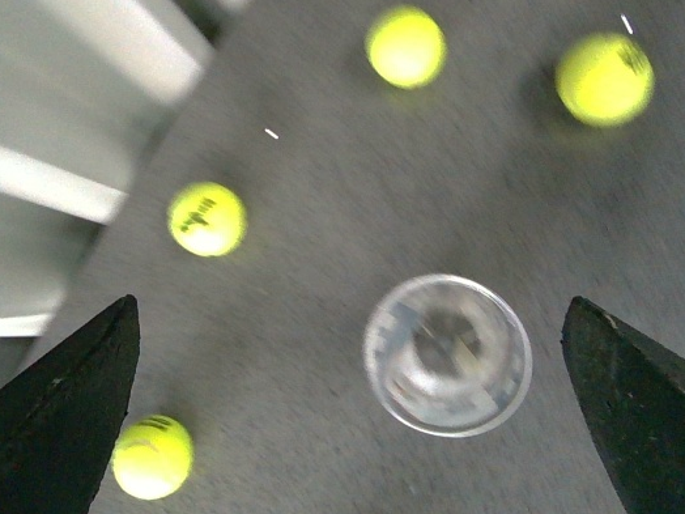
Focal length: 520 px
how far do the fingers have to go forward to get to the tennis ball near x=604, y=73
Answer:
approximately 0.323 m
Is the gripper currently to the right of the tennis ball near x=604, y=73, so that it must move left? Write 1 for yes and 0 for no.
Answer:
0
